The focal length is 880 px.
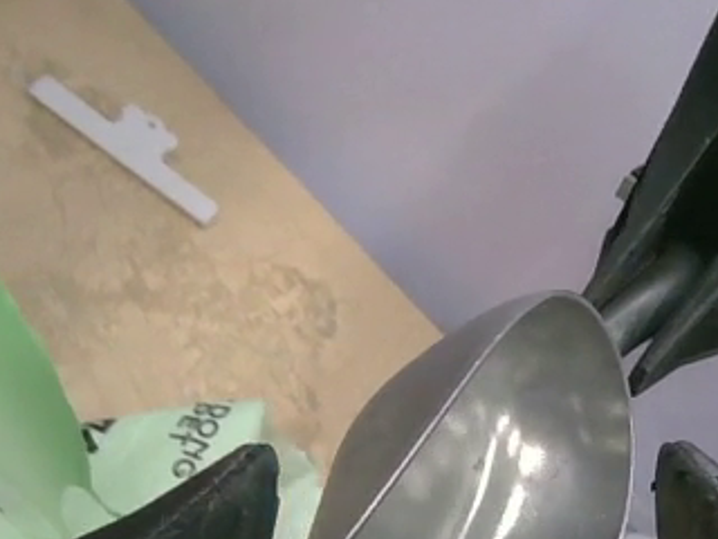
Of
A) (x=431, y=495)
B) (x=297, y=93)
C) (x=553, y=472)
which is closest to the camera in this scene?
(x=431, y=495)

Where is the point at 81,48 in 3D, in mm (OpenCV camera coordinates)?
(-207, -168, 722)

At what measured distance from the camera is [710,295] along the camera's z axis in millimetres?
251

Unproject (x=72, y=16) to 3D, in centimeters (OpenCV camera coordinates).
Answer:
(-21.7, -19.4, 73.4)

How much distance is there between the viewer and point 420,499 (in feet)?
0.567

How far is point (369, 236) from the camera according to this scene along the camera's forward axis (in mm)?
822

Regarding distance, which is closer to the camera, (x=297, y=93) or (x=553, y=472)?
(x=553, y=472)

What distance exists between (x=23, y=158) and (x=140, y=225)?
3.32 inches

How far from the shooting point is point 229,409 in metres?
0.321

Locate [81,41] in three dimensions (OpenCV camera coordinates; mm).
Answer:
(-208, -174, 725)

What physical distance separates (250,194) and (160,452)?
17.91 inches

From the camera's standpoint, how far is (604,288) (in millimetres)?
261

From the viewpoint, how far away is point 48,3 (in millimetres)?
726

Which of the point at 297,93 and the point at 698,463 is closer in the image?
the point at 698,463

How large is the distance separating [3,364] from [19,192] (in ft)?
1.220

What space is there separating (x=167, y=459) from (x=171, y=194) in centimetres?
40.5

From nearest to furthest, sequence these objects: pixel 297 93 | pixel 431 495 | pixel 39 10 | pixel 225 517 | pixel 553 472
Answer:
pixel 225 517 → pixel 431 495 → pixel 553 472 → pixel 39 10 → pixel 297 93

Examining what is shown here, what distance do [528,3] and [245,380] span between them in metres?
0.351

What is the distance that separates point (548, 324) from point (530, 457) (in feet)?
0.108

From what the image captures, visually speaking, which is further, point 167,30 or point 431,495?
point 167,30

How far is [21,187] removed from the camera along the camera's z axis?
0.616m

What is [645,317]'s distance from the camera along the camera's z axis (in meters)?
0.258

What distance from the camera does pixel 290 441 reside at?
2.069 feet
